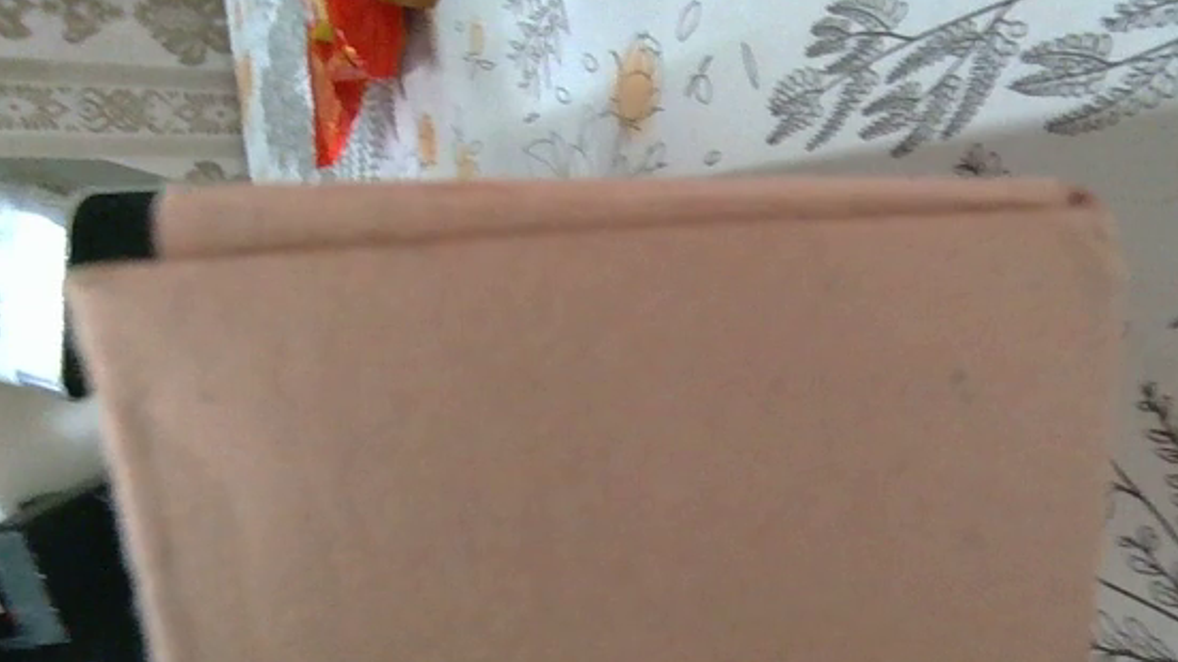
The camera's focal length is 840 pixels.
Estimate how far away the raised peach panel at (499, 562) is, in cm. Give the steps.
True span ≈ 5.7 cm
Opposite edges: (131, 562), (1097, 562)
Span in pixels = 1097 − 131 = 966 px
Depth = focal length × true span ÷ span in pixels = 840 × 5.7 ÷ 966 = 5.0 cm
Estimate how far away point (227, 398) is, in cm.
4.5
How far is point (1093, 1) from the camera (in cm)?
10.0
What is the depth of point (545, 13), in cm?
21.1
